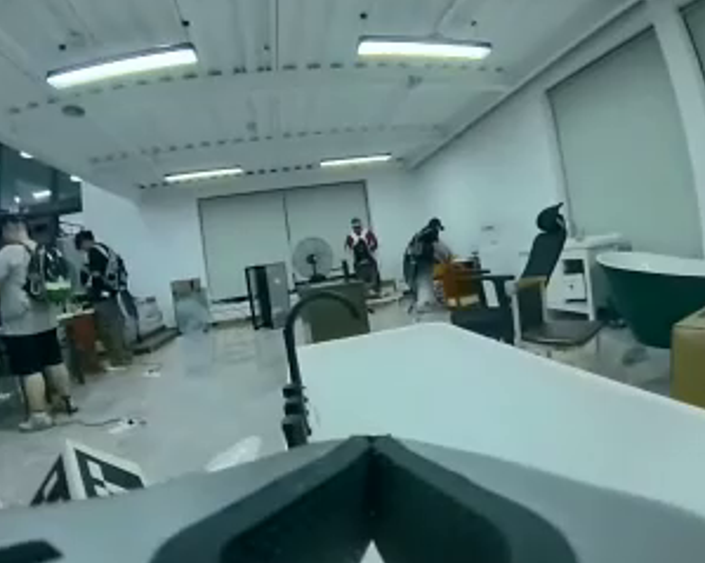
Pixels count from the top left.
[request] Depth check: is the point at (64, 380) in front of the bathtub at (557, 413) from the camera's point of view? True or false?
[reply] false
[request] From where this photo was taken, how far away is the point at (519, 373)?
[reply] 2.9 ft
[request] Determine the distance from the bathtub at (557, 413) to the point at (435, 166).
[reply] 18.5 ft
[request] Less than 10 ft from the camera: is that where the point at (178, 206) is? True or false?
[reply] false
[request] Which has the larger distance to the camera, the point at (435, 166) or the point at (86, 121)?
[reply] the point at (435, 166)
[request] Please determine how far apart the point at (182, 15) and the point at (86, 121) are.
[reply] 6.8 ft
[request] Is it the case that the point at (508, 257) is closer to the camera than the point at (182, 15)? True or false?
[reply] false
